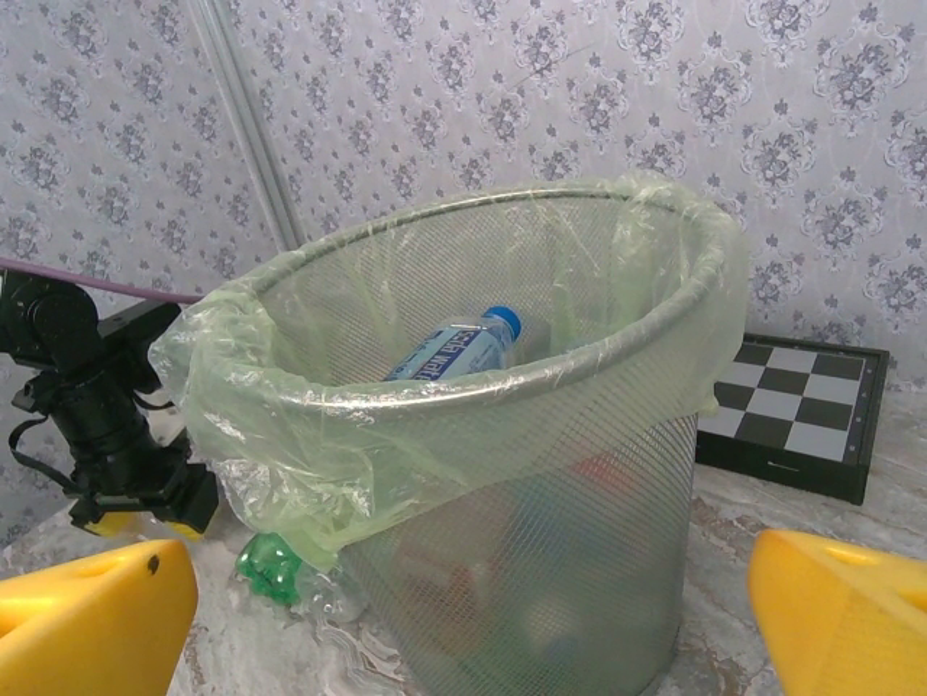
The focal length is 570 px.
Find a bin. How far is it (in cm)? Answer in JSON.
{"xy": [503, 511], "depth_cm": 23.1}
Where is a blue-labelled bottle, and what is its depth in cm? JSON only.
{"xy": [468, 344], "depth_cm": 36.6}
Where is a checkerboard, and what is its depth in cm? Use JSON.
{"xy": [800, 399], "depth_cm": 51.5}
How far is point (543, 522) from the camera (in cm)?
23.9
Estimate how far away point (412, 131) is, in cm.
74.0
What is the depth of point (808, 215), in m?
0.547
